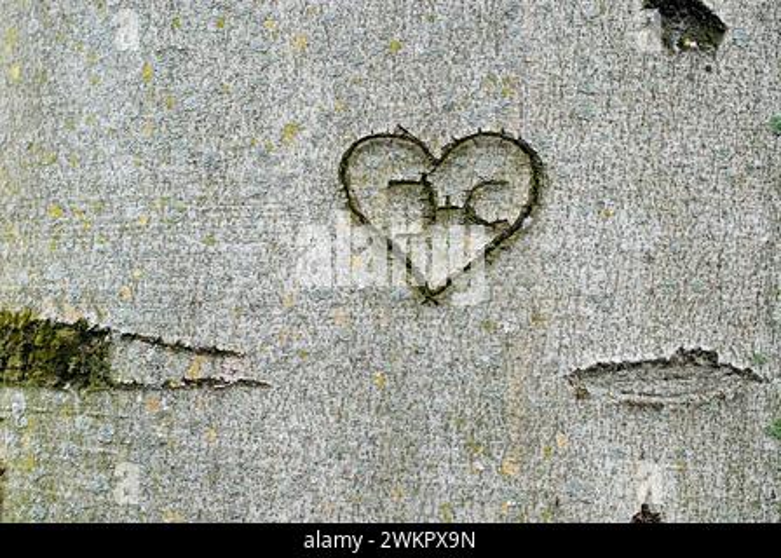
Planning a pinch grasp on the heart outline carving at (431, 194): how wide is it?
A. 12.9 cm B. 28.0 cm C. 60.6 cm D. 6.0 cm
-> A.
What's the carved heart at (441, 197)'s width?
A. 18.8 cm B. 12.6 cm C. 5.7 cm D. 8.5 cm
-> B.
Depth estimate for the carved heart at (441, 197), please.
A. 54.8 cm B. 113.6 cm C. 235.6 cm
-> B.
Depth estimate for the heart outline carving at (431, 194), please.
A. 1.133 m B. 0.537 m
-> A.
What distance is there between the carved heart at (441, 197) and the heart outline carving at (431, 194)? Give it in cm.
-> 0.8 cm.
